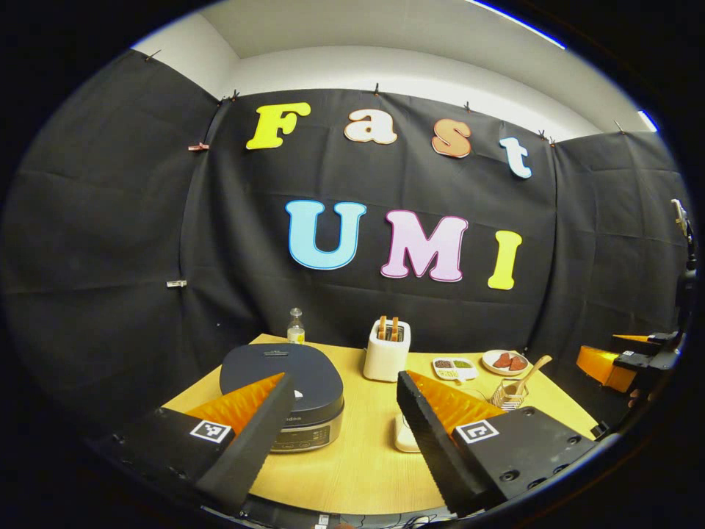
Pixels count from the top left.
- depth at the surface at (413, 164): 88.5 cm
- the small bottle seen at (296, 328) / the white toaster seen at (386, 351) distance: 31.5 cm
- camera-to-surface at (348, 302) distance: 89.4 cm
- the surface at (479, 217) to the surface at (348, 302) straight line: 66.8 cm
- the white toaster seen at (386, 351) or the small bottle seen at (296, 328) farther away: The small bottle
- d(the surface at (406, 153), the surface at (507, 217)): 54.0 cm
